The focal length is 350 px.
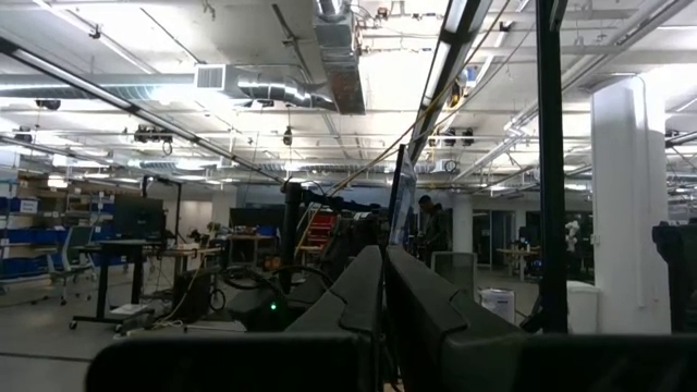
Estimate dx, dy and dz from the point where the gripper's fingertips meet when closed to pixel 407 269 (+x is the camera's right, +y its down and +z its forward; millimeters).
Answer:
(4, -2, -23)

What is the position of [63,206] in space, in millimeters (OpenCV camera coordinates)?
(-4047, 99, 4903)

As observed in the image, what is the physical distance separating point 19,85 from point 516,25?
15.546 feet

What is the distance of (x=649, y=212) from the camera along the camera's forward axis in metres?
3.24

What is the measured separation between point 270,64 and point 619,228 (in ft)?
12.67

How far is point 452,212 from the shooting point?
5275 mm

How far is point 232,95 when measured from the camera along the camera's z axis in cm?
356.4

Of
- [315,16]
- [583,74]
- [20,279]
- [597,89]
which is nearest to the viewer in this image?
[315,16]

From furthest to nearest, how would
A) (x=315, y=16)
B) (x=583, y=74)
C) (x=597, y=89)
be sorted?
(x=597, y=89), (x=583, y=74), (x=315, y=16)

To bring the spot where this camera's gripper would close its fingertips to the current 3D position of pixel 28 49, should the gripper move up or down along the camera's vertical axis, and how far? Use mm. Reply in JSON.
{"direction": "up", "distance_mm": 1074}

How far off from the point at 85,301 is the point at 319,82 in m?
4.00

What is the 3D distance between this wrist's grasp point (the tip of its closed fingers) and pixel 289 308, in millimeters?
421

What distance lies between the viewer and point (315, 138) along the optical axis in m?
5.61

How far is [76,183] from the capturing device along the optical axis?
198.60 inches

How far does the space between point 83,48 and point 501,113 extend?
185.67 inches

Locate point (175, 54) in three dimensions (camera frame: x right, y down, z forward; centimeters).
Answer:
(-181.9, -149.4, 362.1)

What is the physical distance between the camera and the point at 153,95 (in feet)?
11.86

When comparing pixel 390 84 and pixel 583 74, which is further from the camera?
pixel 390 84

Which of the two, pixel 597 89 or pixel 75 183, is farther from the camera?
pixel 75 183

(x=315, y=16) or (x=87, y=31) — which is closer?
(x=315, y=16)

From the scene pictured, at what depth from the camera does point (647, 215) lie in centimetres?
323.1

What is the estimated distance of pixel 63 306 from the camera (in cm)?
419.8

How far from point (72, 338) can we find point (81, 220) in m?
2.20

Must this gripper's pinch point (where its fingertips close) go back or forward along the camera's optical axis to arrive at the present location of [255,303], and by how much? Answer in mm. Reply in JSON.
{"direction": "forward", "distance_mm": 349}

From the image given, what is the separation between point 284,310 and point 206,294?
13.393ft

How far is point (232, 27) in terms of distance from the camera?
317.8 centimetres

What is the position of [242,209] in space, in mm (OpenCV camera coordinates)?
(-1713, 162, 5525)
